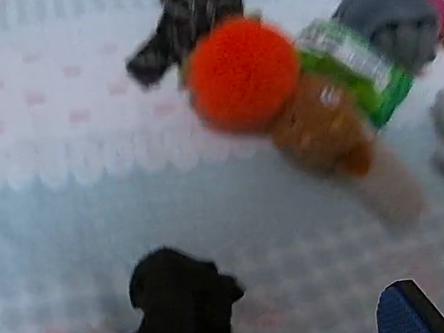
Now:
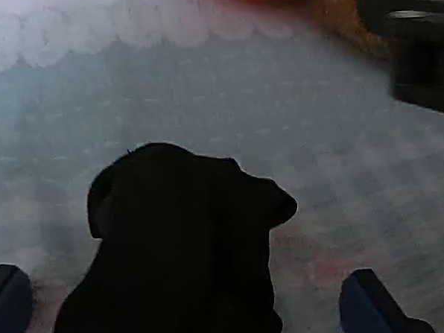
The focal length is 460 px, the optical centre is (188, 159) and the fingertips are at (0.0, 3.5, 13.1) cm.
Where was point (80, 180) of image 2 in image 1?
[119, 269]
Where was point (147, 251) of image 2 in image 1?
[165, 318]
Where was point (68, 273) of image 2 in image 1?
[118, 327]
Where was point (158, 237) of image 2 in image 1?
[171, 311]
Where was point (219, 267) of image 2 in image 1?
[203, 324]
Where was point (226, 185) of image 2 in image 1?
[206, 278]
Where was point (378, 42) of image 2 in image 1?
[317, 159]
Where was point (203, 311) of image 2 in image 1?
out of view
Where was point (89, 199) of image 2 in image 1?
[131, 286]
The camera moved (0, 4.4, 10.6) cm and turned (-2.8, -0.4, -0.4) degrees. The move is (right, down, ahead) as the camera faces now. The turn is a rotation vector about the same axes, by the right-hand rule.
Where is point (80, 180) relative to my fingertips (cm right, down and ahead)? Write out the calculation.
Same point in image 1: (119, 269)
Lens distortion: too large to triangulate
Depth ≈ 16.1 cm
Right of the camera = (x − centre x) × depth ÷ focal length = (80 − 188) × 16.1 ÷ 460 = -3.8 cm
Down from the camera = (y − centre y) × depth ÷ focal length = (180 − 159) × 16.1 ÷ 460 = 0.7 cm
From the fingertips = (right, down, depth) − fingertips = (-3.8, 0.7, 16.1) − (0.0, 3.5, 13.1) = (-3.8, -2.8, 3.0) cm
If I closed now, would that point be between the fingertips? no
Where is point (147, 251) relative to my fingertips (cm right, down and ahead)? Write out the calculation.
Same point in image 1: (165, 318)
Lens distortion: too large to triangulate
Depth ≈ 11.6 cm
Right of the camera = (x − centre x) × depth ÷ focal length = (147 − 188) × 11.6 ÷ 460 = -1.0 cm
Down from the camera = (y − centre y) × depth ÷ focal length = (251 − 159) × 11.6 ÷ 460 = 2.3 cm
From the fingertips = (right, down, depth) − fingertips = (-1.0, 2.3, 11.6) − (0.0, 3.5, 13.1) = (-1.0, -1.2, -1.5) cm
If I closed now, would that point be between the fingertips? maybe
